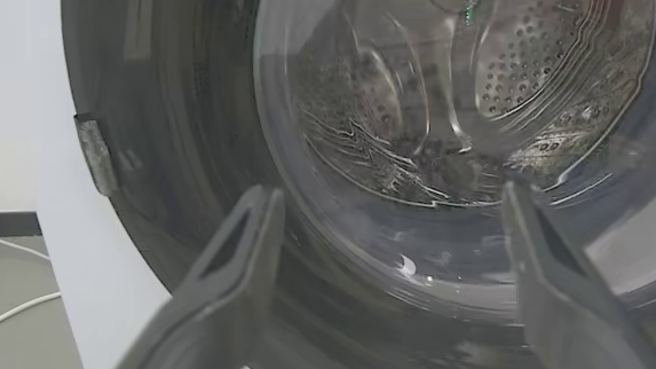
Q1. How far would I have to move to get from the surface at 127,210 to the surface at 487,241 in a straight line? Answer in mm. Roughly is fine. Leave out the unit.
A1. 253

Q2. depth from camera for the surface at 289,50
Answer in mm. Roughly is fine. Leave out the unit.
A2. 359

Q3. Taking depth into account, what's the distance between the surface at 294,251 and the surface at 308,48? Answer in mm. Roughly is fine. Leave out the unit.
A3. 134

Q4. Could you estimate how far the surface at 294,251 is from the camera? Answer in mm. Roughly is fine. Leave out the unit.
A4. 384

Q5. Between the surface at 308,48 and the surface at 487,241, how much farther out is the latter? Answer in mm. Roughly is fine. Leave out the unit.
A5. 59

